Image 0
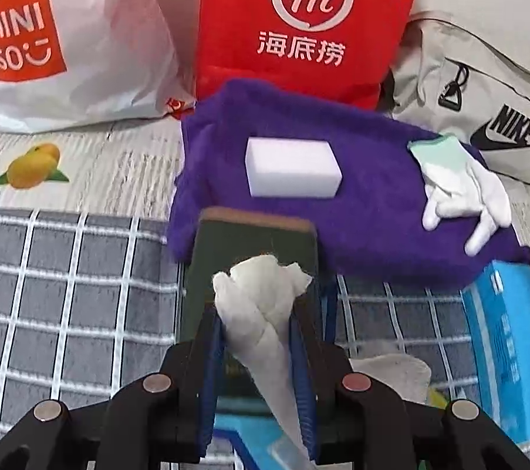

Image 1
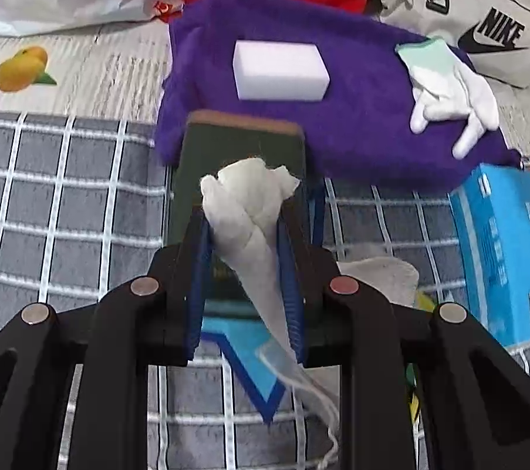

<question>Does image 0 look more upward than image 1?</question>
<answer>Yes</answer>
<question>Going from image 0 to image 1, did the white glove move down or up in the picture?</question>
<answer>Up</answer>
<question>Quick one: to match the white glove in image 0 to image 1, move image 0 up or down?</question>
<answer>Up</answer>
